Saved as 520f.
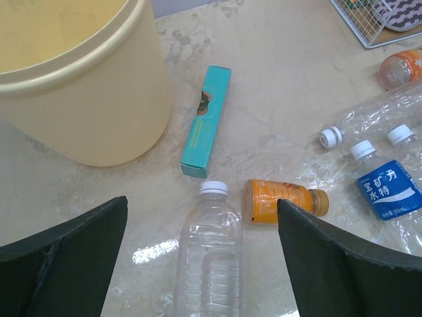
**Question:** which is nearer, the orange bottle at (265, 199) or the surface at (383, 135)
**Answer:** The orange bottle at (265, 199) is in front.

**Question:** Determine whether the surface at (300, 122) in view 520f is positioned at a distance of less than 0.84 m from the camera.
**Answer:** yes

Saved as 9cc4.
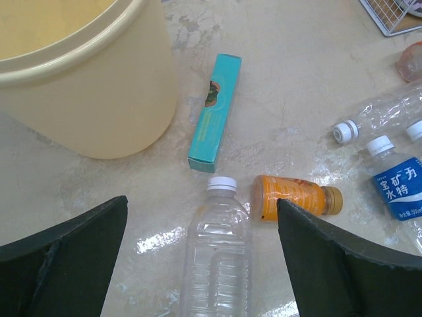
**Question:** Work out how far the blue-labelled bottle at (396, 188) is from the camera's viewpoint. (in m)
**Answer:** Depth: 0.339 m.

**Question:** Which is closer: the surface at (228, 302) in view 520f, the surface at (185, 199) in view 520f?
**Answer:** The surface at (228, 302) in view 520f is closer to the camera.

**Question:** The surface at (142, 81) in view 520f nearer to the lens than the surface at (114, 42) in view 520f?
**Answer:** no

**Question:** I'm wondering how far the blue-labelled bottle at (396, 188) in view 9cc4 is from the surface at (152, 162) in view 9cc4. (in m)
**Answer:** I'd say 0.350 m.

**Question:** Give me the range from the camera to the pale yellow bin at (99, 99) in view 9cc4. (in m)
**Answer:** 0.249 m or so.

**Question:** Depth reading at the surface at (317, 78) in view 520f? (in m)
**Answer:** Its depth is about 0.488 m.

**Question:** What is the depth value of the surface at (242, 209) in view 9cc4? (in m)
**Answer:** Close to 0.326 m.

